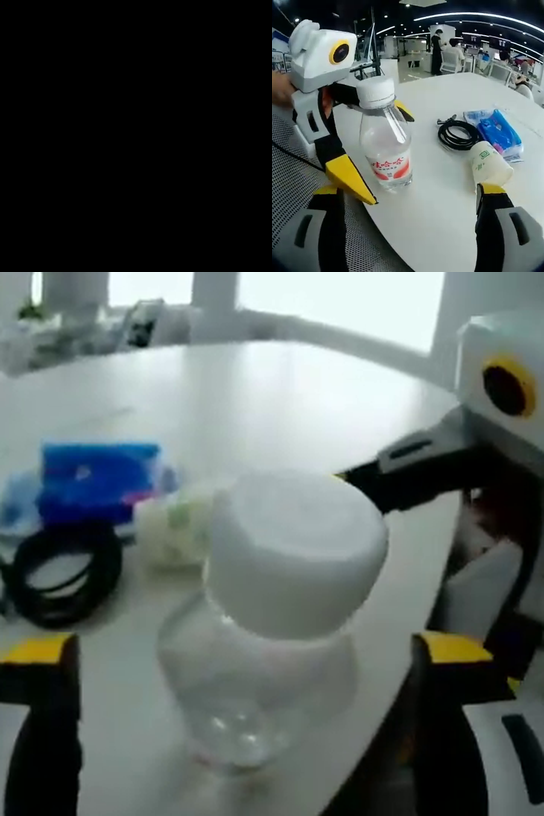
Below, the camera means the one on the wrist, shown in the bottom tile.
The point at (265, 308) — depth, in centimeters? Depth: 216.9 cm.
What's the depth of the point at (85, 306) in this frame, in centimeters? It's roughly 201.9 cm from the lens.
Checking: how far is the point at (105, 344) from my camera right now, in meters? 1.920 m, roughly.
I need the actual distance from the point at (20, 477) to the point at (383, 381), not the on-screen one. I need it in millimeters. Approximately 1262 mm.
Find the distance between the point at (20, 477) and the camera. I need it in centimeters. Estimated at 26.8 cm.
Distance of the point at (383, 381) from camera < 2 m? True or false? true
